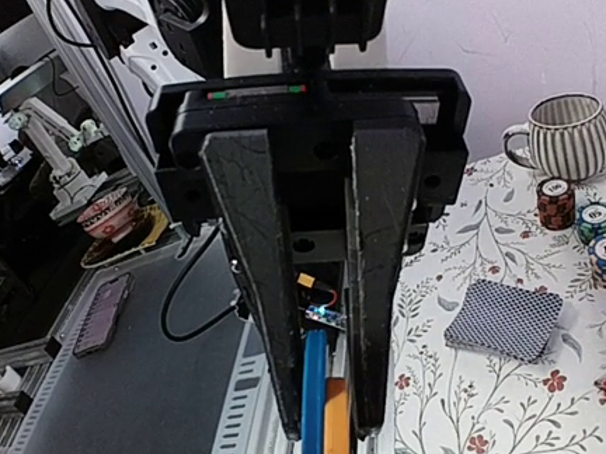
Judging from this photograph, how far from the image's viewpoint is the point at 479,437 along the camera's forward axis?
1.025 feet

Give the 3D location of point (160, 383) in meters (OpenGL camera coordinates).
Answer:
(-0.167, -0.181, -0.522)

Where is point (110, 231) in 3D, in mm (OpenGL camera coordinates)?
(-362, -8, -849)

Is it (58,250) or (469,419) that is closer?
(469,419)

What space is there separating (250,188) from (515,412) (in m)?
0.298

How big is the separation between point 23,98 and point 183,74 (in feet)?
2.050

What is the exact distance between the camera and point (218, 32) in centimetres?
22.6

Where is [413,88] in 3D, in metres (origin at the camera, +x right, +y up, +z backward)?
(0.034, 0.044, -0.144)

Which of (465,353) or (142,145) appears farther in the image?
(142,145)

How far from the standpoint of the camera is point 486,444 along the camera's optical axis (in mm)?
306

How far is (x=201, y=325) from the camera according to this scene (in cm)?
57.5

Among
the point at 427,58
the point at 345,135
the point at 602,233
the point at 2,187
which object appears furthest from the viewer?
the point at 2,187

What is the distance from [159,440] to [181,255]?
352 millimetres

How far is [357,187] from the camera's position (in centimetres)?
11.9

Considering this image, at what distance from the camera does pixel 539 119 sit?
49.7cm

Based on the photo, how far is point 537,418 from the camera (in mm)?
302

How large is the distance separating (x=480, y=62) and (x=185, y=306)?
0.514 meters

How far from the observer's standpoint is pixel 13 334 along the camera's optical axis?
9.049ft

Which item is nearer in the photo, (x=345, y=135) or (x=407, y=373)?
(x=345, y=135)

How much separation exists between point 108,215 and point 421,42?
0.618 metres

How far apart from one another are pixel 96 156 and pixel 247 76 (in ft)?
4.171

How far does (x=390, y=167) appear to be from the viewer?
0.120m

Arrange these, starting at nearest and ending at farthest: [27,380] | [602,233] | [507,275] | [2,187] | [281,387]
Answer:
[281,387]
[602,233]
[507,275]
[27,380]
[2,187]
